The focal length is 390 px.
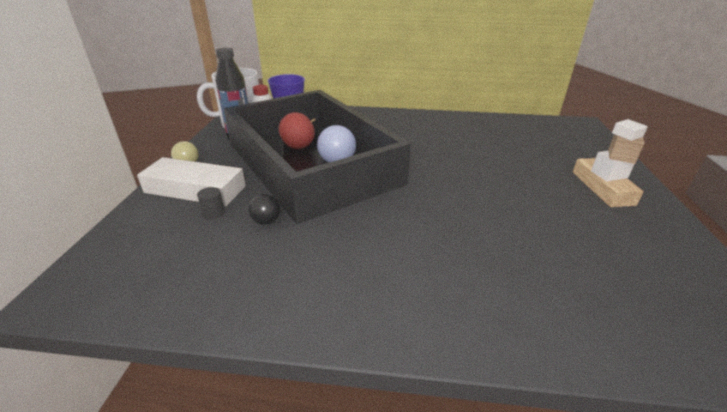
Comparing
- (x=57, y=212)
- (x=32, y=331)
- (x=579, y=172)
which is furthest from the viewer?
(x=57, y=212)

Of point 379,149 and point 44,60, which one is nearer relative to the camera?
point 379,149

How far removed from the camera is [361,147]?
70.8cm

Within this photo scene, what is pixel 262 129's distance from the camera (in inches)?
30.12

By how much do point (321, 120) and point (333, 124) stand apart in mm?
49

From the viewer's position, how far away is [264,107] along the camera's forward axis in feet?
2.45

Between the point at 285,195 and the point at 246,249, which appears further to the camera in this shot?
the point at 285,195

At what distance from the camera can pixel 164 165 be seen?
623 mm

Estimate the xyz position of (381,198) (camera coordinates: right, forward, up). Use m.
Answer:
(0.027, 0.609, 0.011)

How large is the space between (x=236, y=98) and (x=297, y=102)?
11.7 cm

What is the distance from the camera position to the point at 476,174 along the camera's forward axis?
67.2 centimetres

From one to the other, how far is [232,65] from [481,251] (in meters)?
0.54

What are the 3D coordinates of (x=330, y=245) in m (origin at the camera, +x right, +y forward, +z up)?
(-0.044, 0.516, -0.053)

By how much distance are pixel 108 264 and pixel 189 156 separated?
0.795 ft

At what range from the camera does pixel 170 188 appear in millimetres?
597

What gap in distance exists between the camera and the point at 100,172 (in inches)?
40.36

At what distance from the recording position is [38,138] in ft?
2.76
